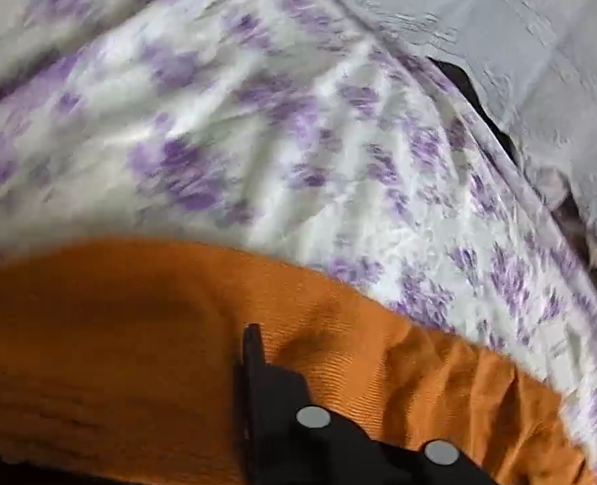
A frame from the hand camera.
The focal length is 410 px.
From the point at (23, 117), how far is the point at (503, 455)?
1) 617 mm 2) 317 mm 3) 1201 mm
2)
From the point at (373, 180), how far is the point at (333, 348)?
1) 608 mm 2) 289 mm 3) 65 mm 4) 138 mm
4)
From the point at (530, 14), how far is the point at (306, 26)?
1) 247 mm 2) 706 mm 3) 498 mm 4) 351 mm
4)
Could you estimate how far the point at (373, 180) is from the camera?
1) 144 mm 2) 477 mm 3) 868 mm 4) 262 mm
4)
Given 600 mm, is the point at (251, 31) nearer the camera than that?
1) Yes 2) No
1)
Would you say the point at (333, 348) is behind the point at (306, 26), depth-wise, from the camera's view?
1) Yes 2) No
2)
Camera-to-point at (23, 117) range?
1) 204 mm 2) 125 mm
2)
whats closer to the camera the point at (530, 14) or the point at (503, 455)
1) the point at (530, 14) 2) the point at (503, 455)
2)
